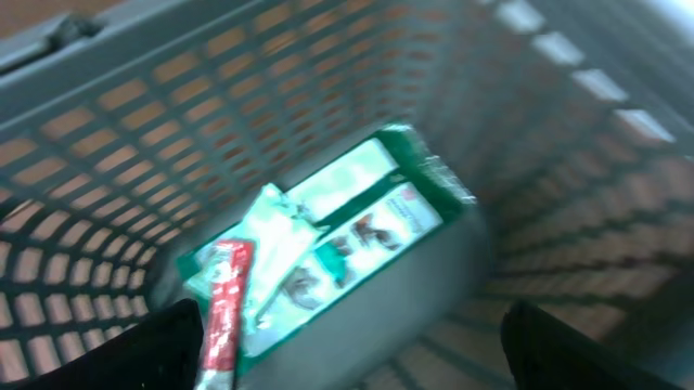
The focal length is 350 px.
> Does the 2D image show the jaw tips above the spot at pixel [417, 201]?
no
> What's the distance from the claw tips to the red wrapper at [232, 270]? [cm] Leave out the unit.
27.6
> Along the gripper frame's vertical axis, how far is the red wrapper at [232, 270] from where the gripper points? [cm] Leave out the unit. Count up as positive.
-14.5
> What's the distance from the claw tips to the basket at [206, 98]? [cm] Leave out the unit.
23.6
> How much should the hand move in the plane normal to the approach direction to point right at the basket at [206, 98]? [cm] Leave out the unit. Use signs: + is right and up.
(-11.1, 2.0)
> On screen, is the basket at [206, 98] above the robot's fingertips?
yes
